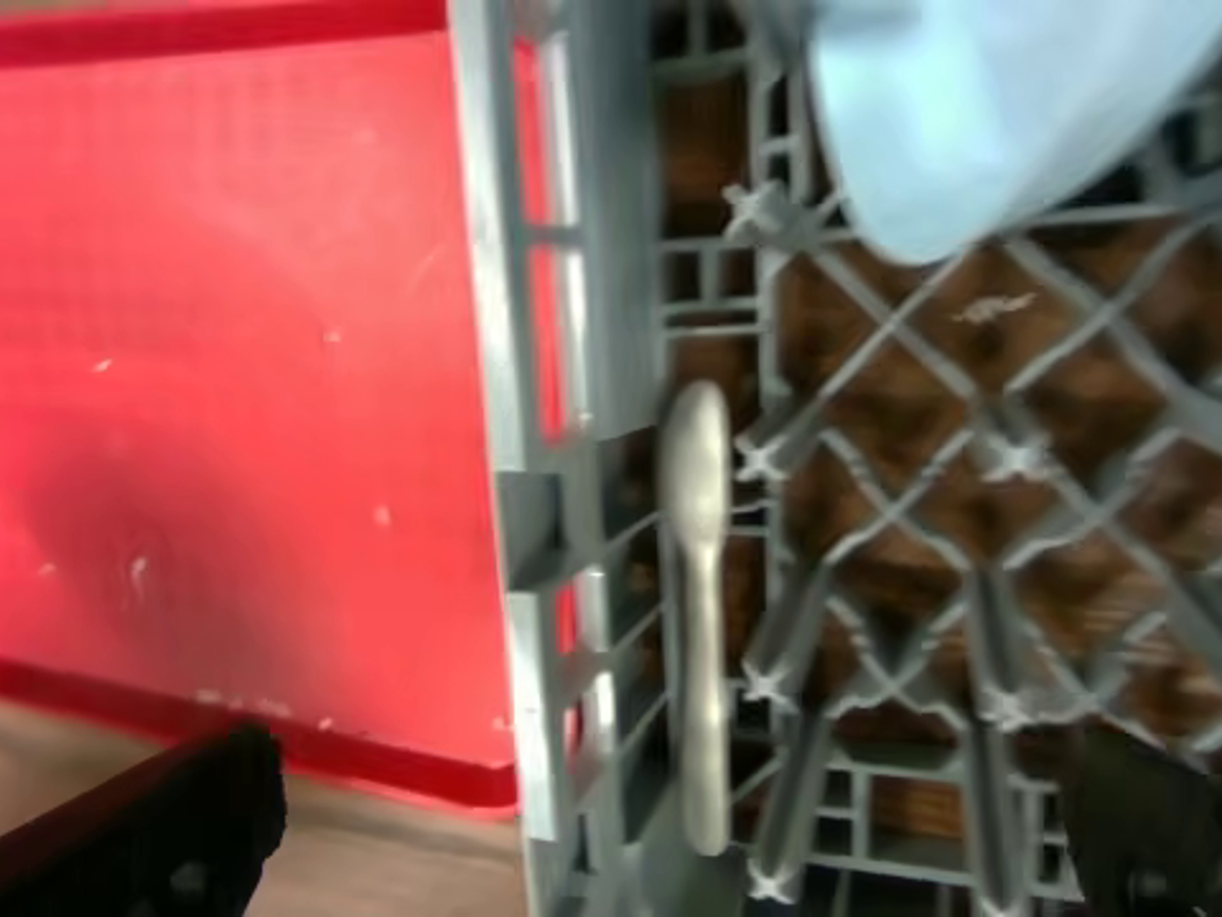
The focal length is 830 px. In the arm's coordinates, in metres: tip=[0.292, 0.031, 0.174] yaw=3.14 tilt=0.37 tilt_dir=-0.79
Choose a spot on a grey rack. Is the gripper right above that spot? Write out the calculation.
Grey rack: pixel (538, 383)
Spot straight below the gripper: (821, 476)
Error right in the picture ≈ -0.057 m
Error up in the picture ≈ 0.035 m
Picture right, in the arm's axes = (cos(yaw), sin(yaw)) = (cos(3.14), sin(3.14)) = (-1.000, 0.002)
Picture up, in the arm's axes = (-sin(yaw), cos(yaw)) = (-0.002, -1.000)
Move = error right · picture right + error up · picture up = -0.057 · (-1.000, 0.002) + 0.035 · (-0.002, -1.000) = (0.057, -0.035) m
Goal = tip + move = (0.292, 0.031) + (0.057, -0.035) = (0.349, -0.004) m
Length of the move = √(0.057² + (-0.035)²) = 0.067 m
Lined up (within 0.02 m)? 0.067 ≥ 0.02, so no
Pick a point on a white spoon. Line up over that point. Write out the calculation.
White spoon: pixel (701, 612)
Spot straight below the gripper: (821, 476)
Error right in the picture ≈ -0.034 m
Error up in the picture ≈ -0.043 m
Picture right, in the arm's axes = (cos(yaw), sin(yaw)) = (cos(3.14), sin(3.14)) = (-1.000, 0.002)
Picture up, in the arm's axes = (-sin(yaw), cos(yaw)) = (-0.002, -1.000)
Move = error right · picture right + error up · picture up = -0.034 · (-1.000, 0.002) + (-0.043) · (-0.002, -1.000) = (0.034, 0.043) m
Goal = tip + move = (0.292, 0.031) + (0.034, 0.043) = (0.326, 0.074) m
Length of the move = √(0.034² + 0.043²) = 0.055 m
Lined up to begin with (within 0.02 m)? 0.055 ≥ 0.02, so no
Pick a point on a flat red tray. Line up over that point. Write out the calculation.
Flat red tray: pixel (146, 360)
Spot straight below the gripper: (821, 476)
Error right in the picture ≈ -0.281 m
Error up in the picture ≈ 0.032 m
Picture right, in the arm's axes = (cos(yaw), sin(yaw)) = (cos(3.14), sin(3.14)) = (-1.000, 0.002)
Picture up, in the arm's axes = (-sin(yaw), cos(yaw)) = (-0.002, -1.000)
Move = error right · picture right + error up · picture up = -0.281 · (-1.000, 0.002) + 0.032 · (-0.002, -1.000) = (0.281, -0.033) m
Goal = tip + move = (0.292, 0.031) + (0.281, -0.033) = (0.573, -0.002) m
Length of the move = √(0.281² + (-0.033)²) = 0.283 m
Lined up to begin with (within 0.02 m)? 0.283 ≥ 0.02, so no
